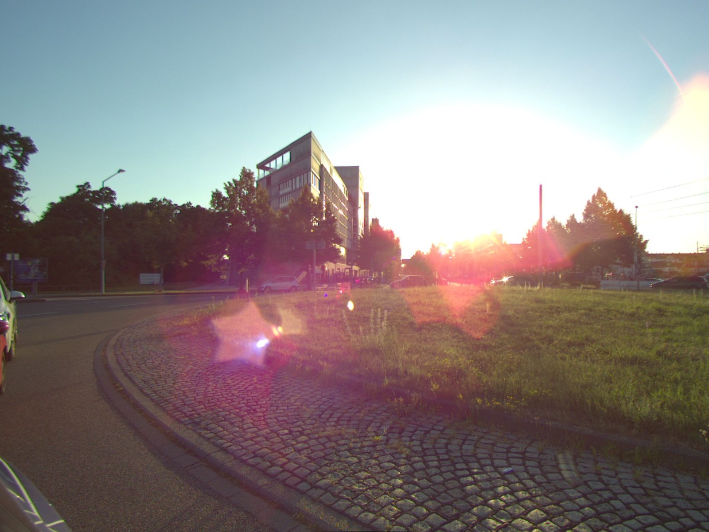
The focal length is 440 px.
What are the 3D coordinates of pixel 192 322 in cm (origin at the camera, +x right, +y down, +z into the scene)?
(-449, 153, 1244)

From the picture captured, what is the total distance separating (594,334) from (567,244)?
223 feet

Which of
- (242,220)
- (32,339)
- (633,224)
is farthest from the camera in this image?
(633,224)

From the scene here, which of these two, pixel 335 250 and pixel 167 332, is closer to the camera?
pixel 167 332

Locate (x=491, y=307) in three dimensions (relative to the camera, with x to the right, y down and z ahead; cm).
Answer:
(415, 120, 1325)

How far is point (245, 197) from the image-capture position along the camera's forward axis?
1888 inches

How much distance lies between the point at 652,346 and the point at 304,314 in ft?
28.8

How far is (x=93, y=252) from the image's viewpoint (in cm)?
5352

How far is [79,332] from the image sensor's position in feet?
38.7

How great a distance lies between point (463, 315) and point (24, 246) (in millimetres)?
50523

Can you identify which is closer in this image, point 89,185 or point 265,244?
point 265,244

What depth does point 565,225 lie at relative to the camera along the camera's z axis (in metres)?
78.5

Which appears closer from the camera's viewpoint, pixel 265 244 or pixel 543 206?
pixel 543 206

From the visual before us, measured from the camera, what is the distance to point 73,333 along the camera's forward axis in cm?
1147

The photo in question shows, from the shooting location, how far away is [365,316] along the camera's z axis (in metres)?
11.7

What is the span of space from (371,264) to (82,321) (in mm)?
57517

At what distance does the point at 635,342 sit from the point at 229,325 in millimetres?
8270

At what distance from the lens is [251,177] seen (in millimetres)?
50363

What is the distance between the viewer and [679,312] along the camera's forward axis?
1082cm

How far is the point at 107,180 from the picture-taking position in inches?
1520

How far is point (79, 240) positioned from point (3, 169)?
12964mm

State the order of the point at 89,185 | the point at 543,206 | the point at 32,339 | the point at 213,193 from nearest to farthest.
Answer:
the point at 32,339 < the point at 543,206 < the point at 213,193 < the point at 89,185

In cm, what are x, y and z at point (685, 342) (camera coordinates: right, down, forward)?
(536, 120, 698)
